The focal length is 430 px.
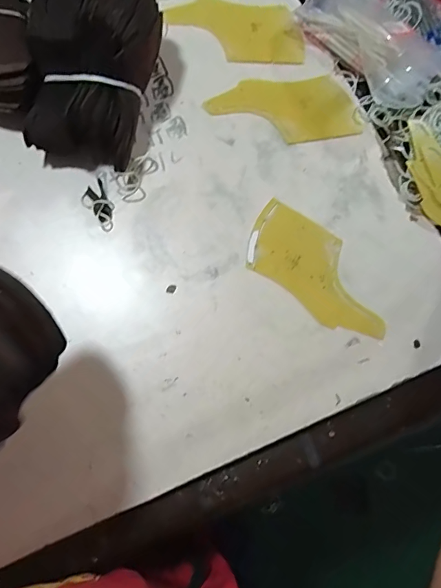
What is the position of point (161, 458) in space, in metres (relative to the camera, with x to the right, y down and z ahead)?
(-0.048, 0.132, 0.348)

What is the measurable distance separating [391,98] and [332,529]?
0.96 metres

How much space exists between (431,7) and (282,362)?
403 mm

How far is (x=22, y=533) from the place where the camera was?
0.34m

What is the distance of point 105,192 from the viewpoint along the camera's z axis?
0.40 m

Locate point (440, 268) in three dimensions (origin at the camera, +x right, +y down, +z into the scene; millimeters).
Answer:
(201, -23, 395)

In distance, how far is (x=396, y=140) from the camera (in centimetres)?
42.9

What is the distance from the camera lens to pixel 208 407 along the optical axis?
359 mm

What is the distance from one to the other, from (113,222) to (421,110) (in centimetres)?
32.5

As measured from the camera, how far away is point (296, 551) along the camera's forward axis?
103.4cm

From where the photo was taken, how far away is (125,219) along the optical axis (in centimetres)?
39.9

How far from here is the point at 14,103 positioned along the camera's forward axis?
0.39 m

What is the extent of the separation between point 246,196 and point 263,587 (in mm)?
979

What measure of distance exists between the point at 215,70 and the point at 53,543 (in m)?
0.45

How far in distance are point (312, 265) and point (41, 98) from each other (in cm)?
28.7

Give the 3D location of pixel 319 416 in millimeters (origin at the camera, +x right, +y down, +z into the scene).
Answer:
(82, 101, 359)

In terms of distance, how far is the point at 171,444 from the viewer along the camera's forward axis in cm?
35.1

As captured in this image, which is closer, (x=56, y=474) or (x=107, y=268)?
(x=56, y=474)

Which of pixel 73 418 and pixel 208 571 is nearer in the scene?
pixel 73 418

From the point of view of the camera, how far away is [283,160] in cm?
41.8

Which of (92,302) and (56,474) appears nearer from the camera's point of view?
(56,474)
